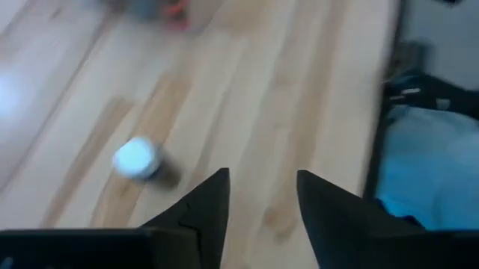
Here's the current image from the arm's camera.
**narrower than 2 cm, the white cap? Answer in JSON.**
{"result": false}

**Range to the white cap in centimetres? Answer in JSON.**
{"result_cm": 17.9}

